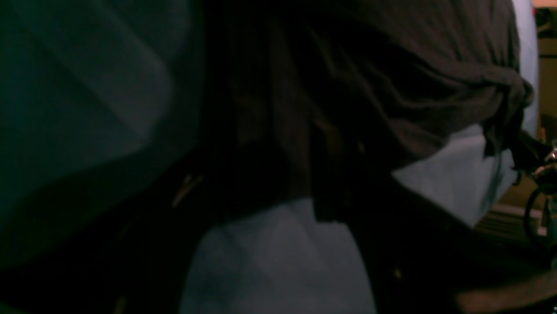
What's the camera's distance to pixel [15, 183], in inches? 2.8
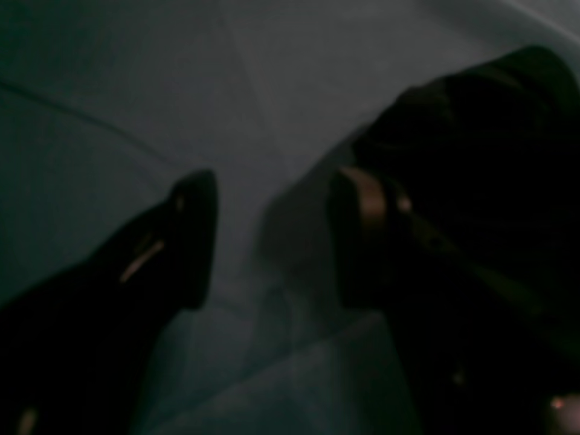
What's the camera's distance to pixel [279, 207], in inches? 7.0
